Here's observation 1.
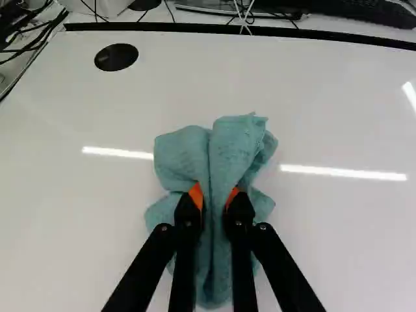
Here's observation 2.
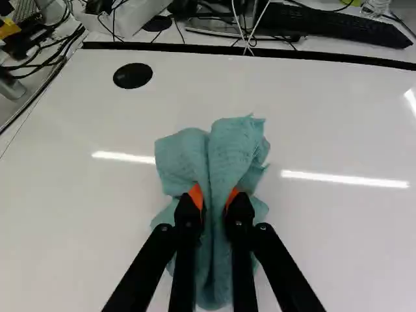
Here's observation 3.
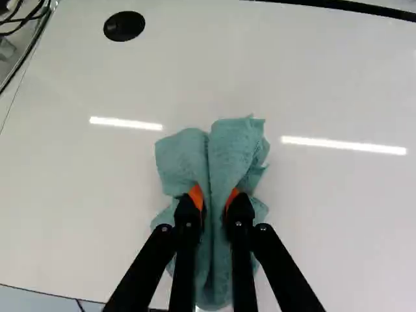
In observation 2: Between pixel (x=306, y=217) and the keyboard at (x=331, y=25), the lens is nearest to pixel (x=306, y=217).
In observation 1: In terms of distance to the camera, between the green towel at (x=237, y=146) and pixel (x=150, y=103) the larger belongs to pixel (x=150, y=103).
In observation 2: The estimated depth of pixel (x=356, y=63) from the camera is 38 cm.
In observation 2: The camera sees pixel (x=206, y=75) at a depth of 35 cm.
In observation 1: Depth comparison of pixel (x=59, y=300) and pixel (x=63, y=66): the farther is pixel (x=63, y=66).
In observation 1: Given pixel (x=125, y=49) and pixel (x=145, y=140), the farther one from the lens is pixel (x=125, y=49).
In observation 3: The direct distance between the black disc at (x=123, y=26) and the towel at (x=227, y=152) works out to 37 cm.
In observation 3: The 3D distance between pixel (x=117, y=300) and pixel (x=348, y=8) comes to 62 cm.
